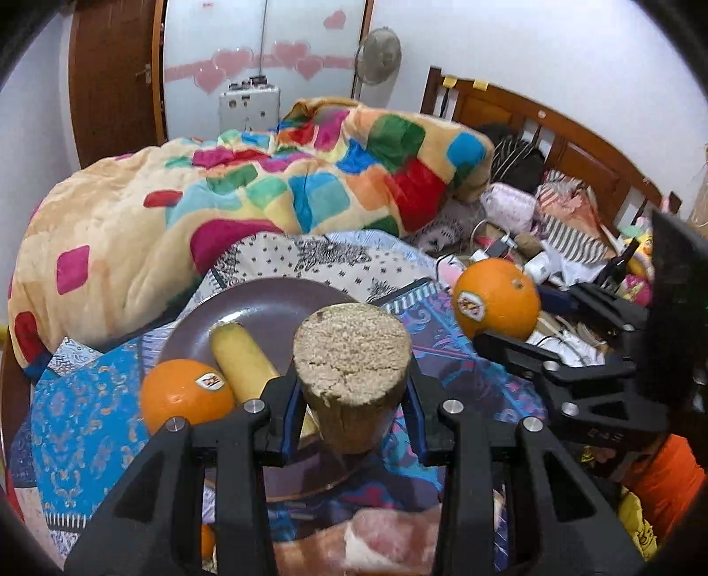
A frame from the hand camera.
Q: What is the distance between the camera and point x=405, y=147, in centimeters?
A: about 57.6 centimeters
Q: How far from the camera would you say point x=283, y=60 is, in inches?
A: about 53.0 inches
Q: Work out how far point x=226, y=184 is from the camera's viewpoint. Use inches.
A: about 20.3 inches
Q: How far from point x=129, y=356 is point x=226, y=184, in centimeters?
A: about 43.8 centimeters
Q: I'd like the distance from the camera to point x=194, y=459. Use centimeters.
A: about 5.6 centimeters
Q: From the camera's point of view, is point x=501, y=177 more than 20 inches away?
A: yes
